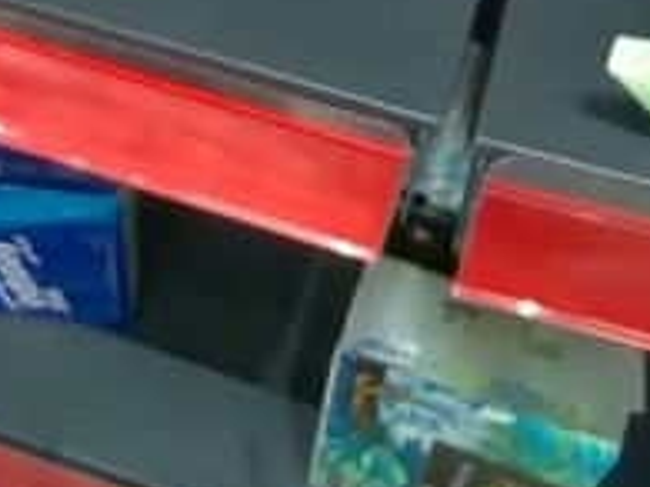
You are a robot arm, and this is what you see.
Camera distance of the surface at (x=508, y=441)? 55.5 centimetres
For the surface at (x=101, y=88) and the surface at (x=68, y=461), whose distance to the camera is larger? the surface at (x=68, y=461)
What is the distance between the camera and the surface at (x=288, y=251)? 78.5 centimetres
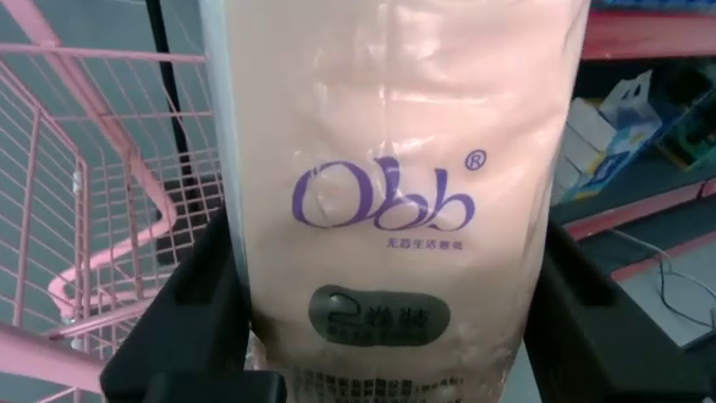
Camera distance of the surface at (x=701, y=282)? 150.1 centimetres
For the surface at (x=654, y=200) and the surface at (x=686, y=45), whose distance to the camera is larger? the surface at (x=654, y=200)
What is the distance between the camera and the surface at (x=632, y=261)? 137.9 centimetres
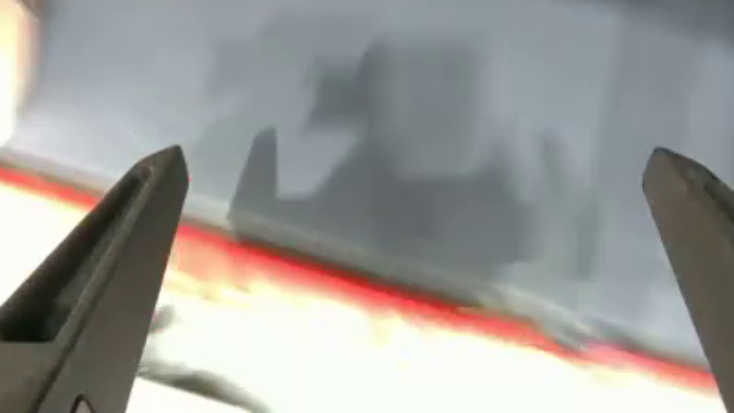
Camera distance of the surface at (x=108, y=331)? 9.0 centimetres
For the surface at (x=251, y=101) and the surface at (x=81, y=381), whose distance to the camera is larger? the surface at (x=251, y=101)
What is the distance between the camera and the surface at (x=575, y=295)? 24.2 centimetres
